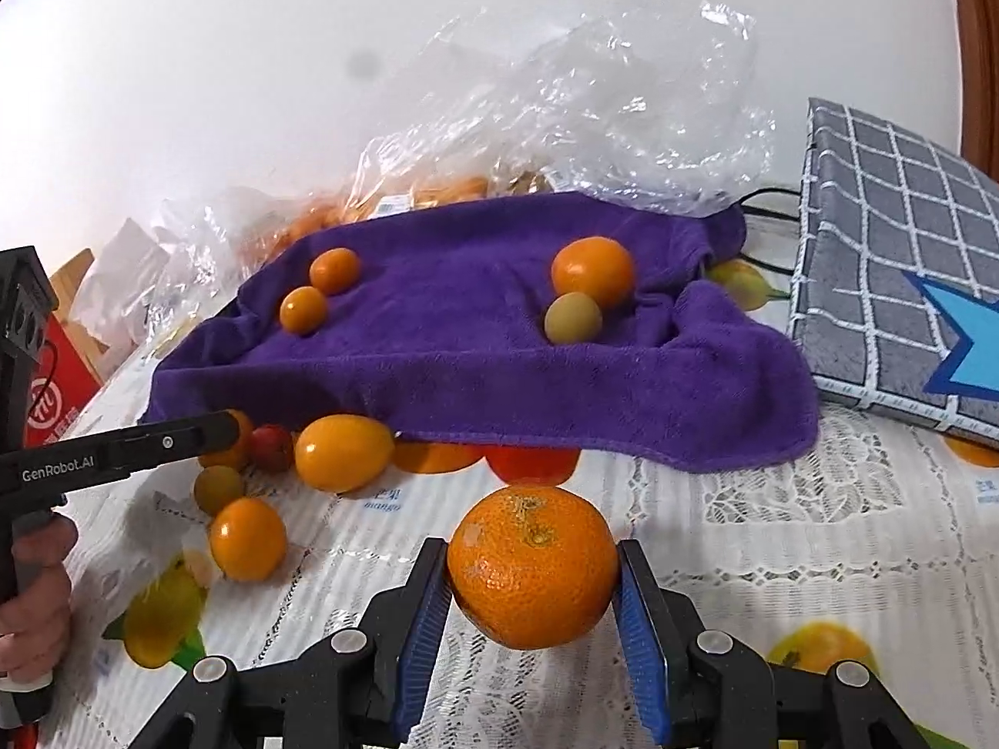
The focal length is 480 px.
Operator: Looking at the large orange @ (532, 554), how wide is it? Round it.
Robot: about 4 cm
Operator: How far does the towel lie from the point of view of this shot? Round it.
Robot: about 16 cm
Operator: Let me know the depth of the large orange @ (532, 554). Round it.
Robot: about 10 cm
